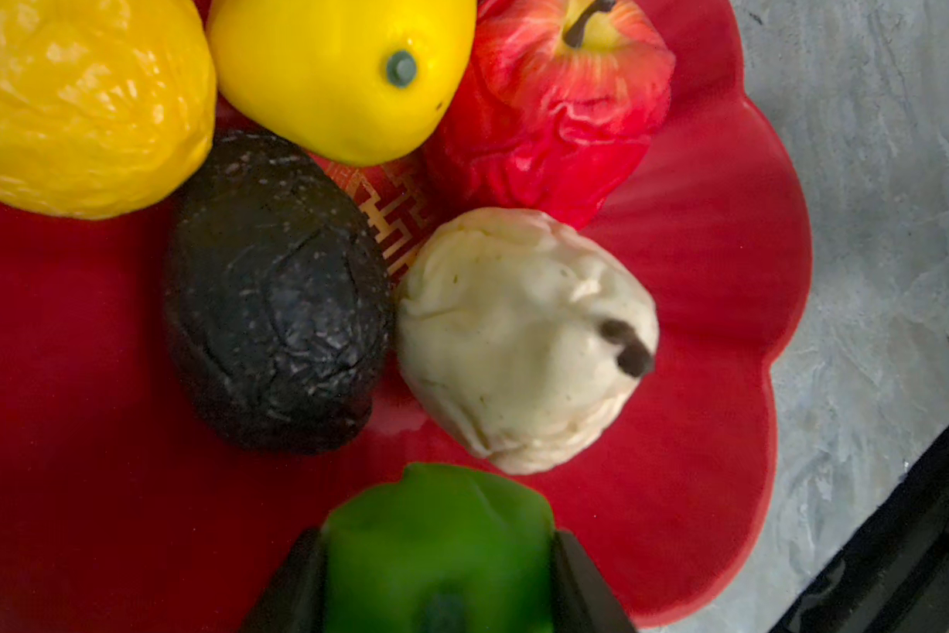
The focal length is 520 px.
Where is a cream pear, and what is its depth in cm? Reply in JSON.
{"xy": [525, 340], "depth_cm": 10.1}
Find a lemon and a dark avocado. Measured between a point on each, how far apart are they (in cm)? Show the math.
Lemon: pixel (339, 18), depth ~ 10.8 cm
Dark avocado: pixel (275, 292), depth ~ 11.0 cm
Offset across the image ~ 5.5 cm
Depth offset = 11.0 - 10.8 = 0.2 cm
Straight-line distance = sqrt(offset across the image**2 + depth offset**2) = sqrt(5.5**2 + 0.2**2) = 5.5 cm
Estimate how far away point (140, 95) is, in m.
0.099
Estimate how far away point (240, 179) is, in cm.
12.4
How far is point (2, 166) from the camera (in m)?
0.095
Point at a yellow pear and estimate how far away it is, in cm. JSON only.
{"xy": [42, 42], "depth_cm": 8.8}
